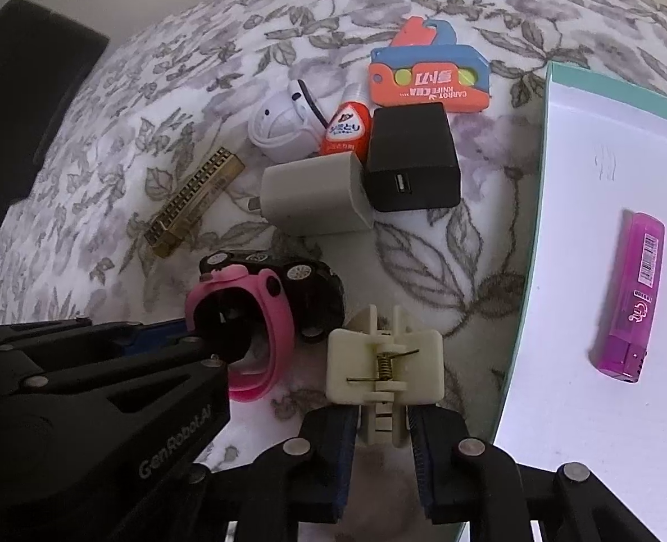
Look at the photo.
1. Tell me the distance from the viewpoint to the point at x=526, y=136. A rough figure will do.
6 inches
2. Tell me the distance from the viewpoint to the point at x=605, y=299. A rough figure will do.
5 inches
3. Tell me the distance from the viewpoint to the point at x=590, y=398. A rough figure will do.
4 inches
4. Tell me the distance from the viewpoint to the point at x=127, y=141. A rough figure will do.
12 inches
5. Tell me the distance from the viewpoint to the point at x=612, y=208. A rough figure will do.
5 inches
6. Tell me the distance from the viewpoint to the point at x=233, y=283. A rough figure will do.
5 inches
